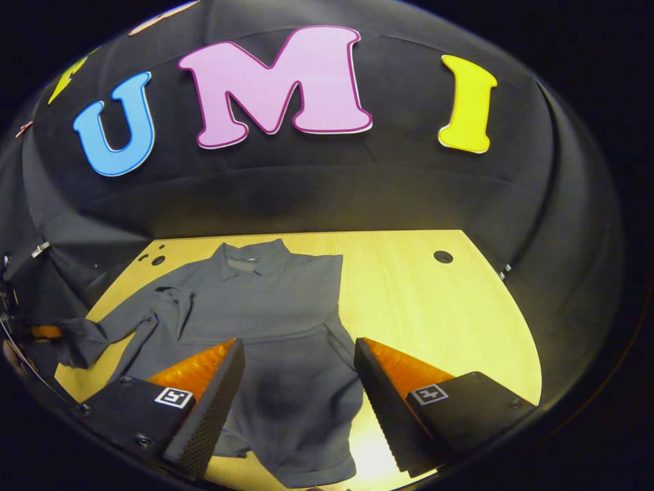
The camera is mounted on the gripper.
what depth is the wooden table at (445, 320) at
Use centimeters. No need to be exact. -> Roughly 35 cm.
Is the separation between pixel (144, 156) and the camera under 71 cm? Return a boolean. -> True
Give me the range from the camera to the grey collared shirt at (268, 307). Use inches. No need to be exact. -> Close to 16 in.
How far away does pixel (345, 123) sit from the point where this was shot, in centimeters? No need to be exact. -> It's about 37 cm away.
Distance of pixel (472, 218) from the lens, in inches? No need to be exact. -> Close to 23 in.
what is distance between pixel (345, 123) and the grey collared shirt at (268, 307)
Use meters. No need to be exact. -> About 0.44 m.
